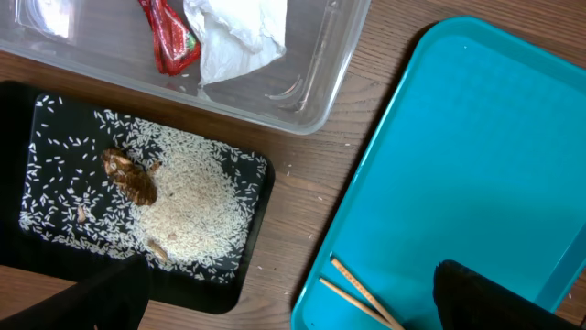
Input: i want the brown scrap seen at (x=133, y=181) where the white napkin seen at (x=236, y=26) is. how far left/right, up/down and forward/back in camera terms?
Output: right 11.4 centimeters; up 14.1 centimeters; back 4.1 centimeters
Input: To bring the red wrapper to the black tray seen at (x=37, y=256), is the motion to the right or to the left in the image?
Output: left
Input: Compared to the red wrapper, which way vertically is the black tray seen at (x=37, y=256) in the image, down or up?
Output: down
Input: Is the brown scrap narrow enough for gripper fingers that max out at 1.7 centimeters?
Output: nope
